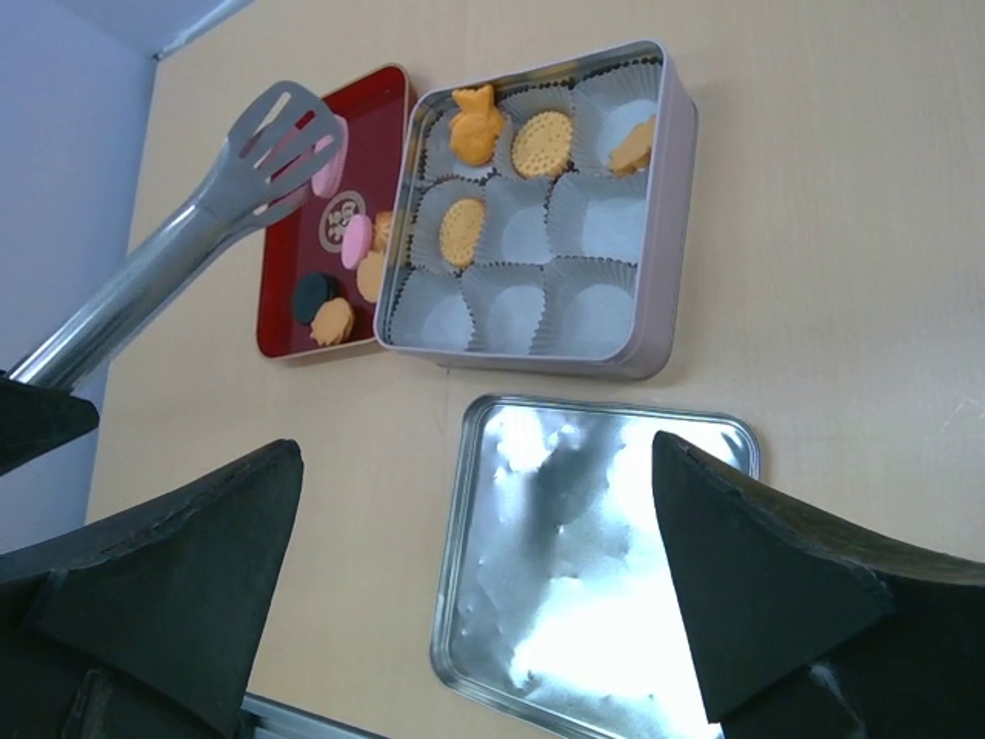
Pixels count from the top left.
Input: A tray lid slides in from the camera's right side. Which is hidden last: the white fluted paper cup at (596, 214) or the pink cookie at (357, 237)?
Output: the pink cookie
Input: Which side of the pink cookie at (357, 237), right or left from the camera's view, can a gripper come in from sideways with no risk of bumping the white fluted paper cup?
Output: left
